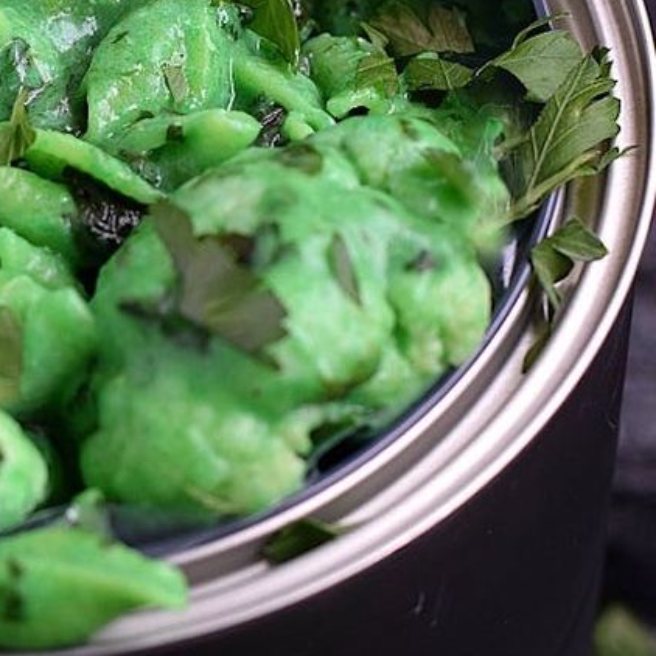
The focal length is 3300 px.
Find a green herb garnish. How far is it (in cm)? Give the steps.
Location: (565, 136)
Endpoints: (510, 219), (610, 64)
Size in the image = √((610 − 510)² + (219 − 64)²) = 184 px
Physical size ≈ 1.8 cm
Depth = focal length × physical size / size in the image = 3300 × 1.8 / 184 = 32.3 cm
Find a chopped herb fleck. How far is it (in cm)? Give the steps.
Location: (218, 285)
Endpoints: (154, 207), (268, 347)
Size in the image = √((268 − 154)² + (347 − 207)²) = 181 px
Physical size ≈ 1.6 cm
Depth = focal length × physical size / size in the image = 3300 × 1.6 / 181 = 29.2 cm
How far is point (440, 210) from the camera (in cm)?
31.1
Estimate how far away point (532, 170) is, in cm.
32.4
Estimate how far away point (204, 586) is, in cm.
29.5
